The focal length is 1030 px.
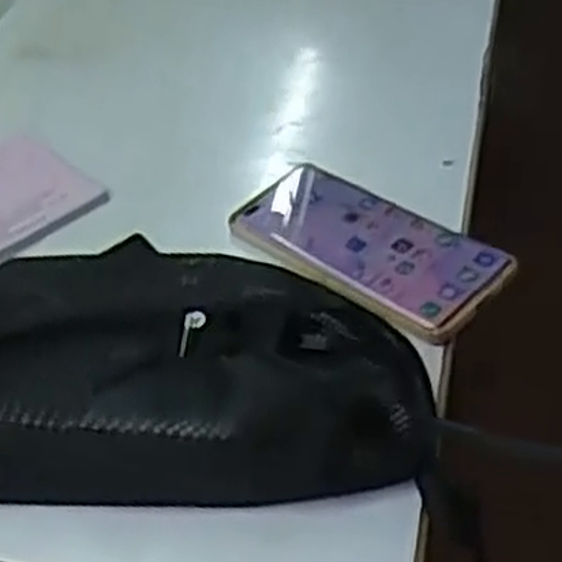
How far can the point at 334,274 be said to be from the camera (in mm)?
579

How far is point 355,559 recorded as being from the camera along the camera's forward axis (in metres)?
0.457

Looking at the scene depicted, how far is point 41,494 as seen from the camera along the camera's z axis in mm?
488

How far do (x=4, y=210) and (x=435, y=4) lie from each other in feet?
2.497

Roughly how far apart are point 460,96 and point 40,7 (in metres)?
0.701

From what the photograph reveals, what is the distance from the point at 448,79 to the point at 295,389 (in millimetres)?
1004

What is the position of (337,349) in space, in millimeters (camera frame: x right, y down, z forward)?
(29, 35, 539)

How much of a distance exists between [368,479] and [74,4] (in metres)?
0.569

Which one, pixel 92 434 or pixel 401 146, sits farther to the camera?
pixel 401 146

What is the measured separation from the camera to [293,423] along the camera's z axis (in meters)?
0.450

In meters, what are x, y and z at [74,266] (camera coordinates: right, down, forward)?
(-0.112, -0.008, 0.556)

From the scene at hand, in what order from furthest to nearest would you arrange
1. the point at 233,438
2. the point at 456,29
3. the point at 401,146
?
1. the point at 401,146
2. the point at 456,29
3. the point at 233,438

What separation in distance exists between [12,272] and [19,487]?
0.121 m

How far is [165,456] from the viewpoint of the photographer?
1.513 ft

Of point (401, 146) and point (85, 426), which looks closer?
point (85, 426)

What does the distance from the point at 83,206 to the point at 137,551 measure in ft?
0.877

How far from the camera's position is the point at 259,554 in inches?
18.26

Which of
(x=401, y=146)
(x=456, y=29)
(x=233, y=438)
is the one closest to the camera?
(x=233, y=438)

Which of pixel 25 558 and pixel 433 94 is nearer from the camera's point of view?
pixel 25 558

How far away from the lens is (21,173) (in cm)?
67.0

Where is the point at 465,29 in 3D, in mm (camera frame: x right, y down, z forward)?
(237, -322, 1300)

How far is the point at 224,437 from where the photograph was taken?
0.451 m

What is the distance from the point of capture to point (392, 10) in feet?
4.093
